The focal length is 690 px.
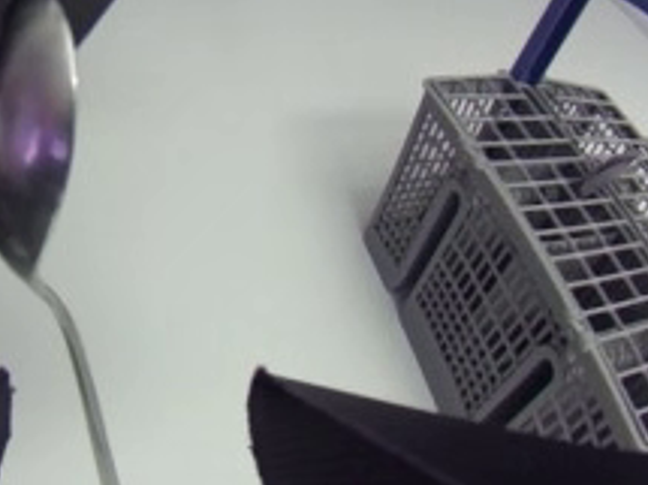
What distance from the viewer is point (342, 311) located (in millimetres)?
390

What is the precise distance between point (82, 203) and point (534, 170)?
10.00 inches

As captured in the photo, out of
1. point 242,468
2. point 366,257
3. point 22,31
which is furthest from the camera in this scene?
point 366,257

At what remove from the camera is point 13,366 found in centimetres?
30.4

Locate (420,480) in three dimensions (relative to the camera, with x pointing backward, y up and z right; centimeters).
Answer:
(-6.7, -2.4, 1.1)

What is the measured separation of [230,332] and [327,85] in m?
0.254

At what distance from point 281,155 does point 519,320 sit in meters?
0.223

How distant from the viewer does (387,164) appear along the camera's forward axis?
0.492 m

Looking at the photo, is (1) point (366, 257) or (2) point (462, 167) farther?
(1) point (366, 257)

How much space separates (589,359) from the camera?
10.16 inches

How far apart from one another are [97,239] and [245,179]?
4.33 inches

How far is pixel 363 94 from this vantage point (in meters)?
0.546

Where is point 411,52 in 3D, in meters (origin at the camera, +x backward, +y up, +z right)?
(-0.615, 0.171, 0.086)

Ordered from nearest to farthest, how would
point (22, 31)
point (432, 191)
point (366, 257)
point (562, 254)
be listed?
point (22, 31) < point (562, 254) < point (432, 191) < point (366, 257)

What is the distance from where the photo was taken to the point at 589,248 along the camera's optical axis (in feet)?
1.003

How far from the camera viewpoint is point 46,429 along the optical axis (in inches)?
11.42

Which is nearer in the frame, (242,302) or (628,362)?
(628,362)

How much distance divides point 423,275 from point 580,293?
10.2cm

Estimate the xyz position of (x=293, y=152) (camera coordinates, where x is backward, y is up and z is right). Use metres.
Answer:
(-0.471, 0.062, -0.020)

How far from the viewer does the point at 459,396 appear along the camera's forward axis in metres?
0.342

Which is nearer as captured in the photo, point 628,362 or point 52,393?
point 628,362

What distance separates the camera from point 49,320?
1.076 ft

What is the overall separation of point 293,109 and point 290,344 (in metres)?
0.206
